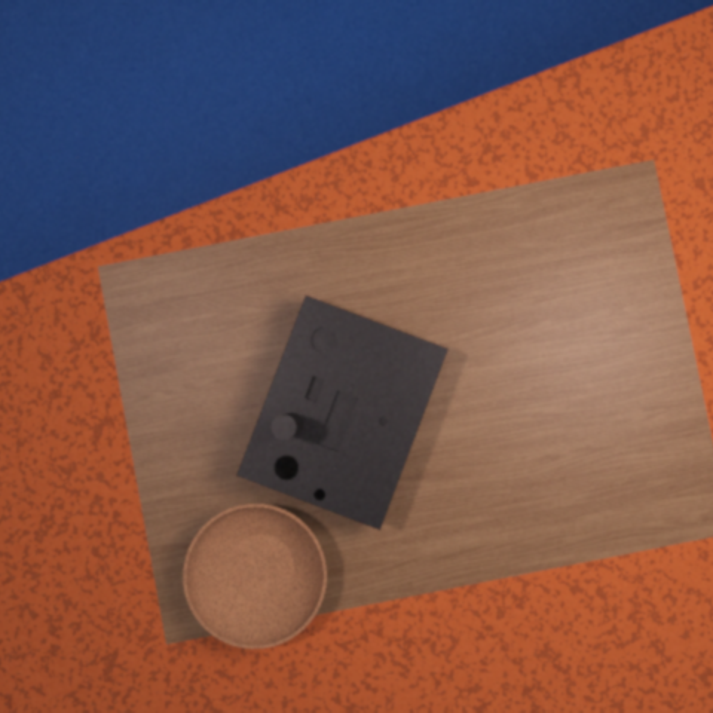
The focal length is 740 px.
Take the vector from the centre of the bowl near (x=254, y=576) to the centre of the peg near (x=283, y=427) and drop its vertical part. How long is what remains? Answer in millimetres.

148

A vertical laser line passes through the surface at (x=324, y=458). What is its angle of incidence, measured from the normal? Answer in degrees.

1

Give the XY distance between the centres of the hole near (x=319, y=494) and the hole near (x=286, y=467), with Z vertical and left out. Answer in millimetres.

40

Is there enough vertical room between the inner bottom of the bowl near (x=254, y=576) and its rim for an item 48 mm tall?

no

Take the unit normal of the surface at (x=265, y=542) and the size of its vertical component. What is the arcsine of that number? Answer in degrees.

89

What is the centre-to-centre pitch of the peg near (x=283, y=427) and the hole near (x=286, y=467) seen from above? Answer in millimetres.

41

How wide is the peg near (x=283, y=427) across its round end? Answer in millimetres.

22

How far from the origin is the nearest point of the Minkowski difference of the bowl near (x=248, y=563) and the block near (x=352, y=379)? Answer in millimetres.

17

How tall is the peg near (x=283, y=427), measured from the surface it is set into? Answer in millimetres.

51

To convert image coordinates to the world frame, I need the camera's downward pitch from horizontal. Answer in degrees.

87

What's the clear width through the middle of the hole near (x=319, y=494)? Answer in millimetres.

11

